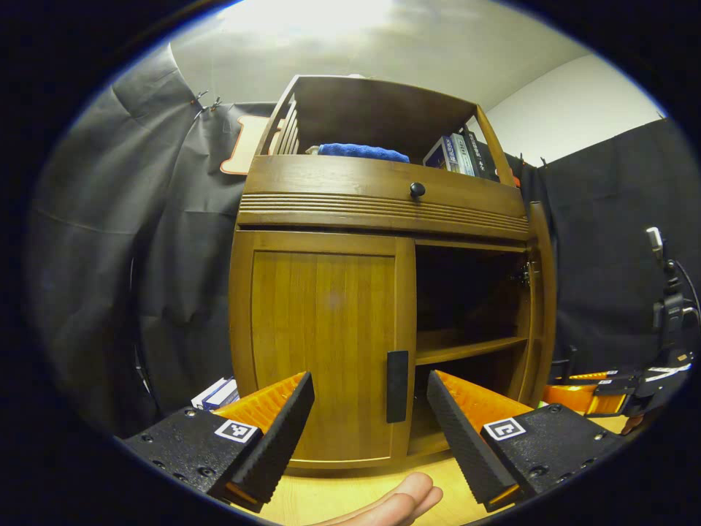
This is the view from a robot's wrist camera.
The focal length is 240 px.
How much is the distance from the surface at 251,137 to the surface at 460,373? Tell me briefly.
Looks like 117.8 cm.
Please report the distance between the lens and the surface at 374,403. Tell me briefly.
Roughly 29.1 cm from the viewpoint.
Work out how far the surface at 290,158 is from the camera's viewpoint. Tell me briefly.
Roughly 34.8 cm from the viewpoint.
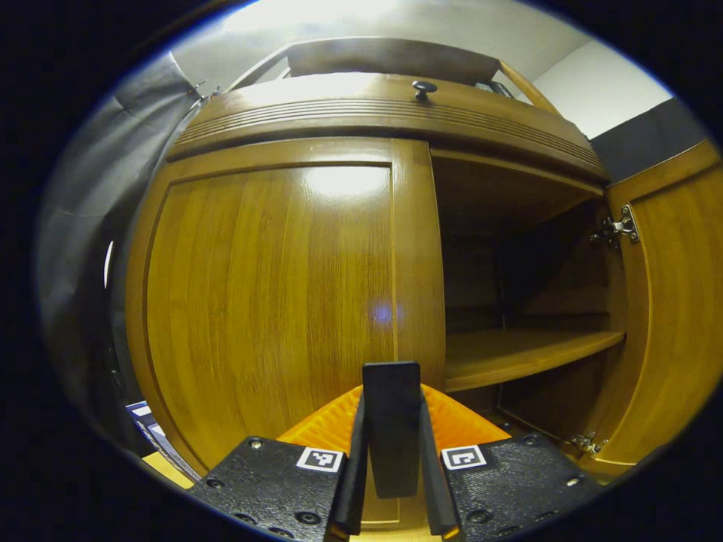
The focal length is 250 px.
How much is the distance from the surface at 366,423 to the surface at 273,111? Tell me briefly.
Looks like 28.6 cm.
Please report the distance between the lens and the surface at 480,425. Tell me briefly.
Roughly 7.4 cm from the viewpoint.
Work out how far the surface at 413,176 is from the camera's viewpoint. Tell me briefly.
Roughly 15.9 cm from the viewpoint.
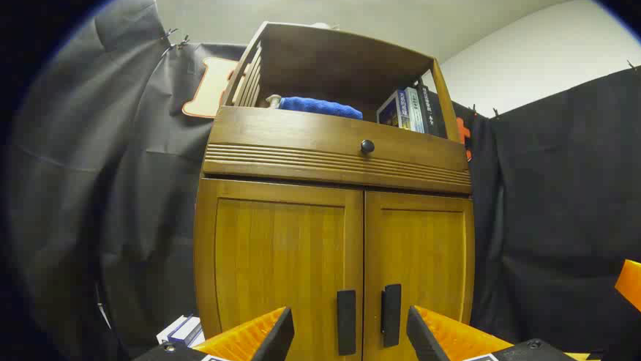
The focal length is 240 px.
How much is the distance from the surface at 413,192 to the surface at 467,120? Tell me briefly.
Looks like 100.4 cm.
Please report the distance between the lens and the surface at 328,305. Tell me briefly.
Roughly 32.1 cm from the viewpoint.
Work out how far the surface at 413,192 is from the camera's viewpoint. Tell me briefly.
Roughly 42.7 cm from the viewpoint.
